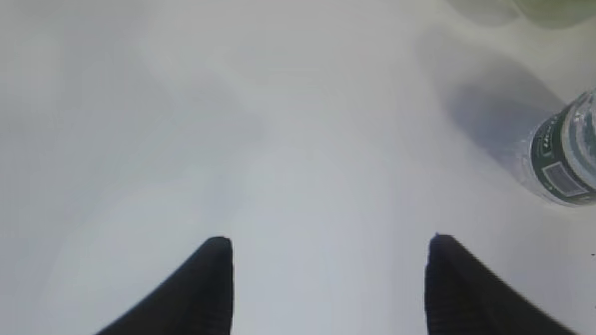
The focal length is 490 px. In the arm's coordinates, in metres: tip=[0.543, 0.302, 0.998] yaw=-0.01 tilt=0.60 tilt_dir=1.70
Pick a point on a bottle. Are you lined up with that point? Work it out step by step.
Bottle: at (582, 153)
Where the gripper would land if lowered straight down: (354, 261)
Error right in the image ≈ 0.112 m
Error up in the image ≈ 0.053 m
Image right, in the arm's axes = (cos(yaw), sin(yaw)) = (cos(-0.01), sin(-0.01)) = (1.000, -0.010)
Image up, in the arm's axes = (-sin(yaw), cos(yaw)) = (0.010, 1.000)
Move = error right × image right + error up × image up = 0.112 × (1.000, -0.010) + 0.053 × (0.010, 1.000) = (0.113, 0.052) m
New position = tip + move = (0.543, 0.302) + (0.113, 0.052) = (0.656, 0.354) m
Length of the move = √(0.113² + 0.052²) = 0.124 m
Lined up (within 0.02 m)? 0.124 ≥ 0.02, so no
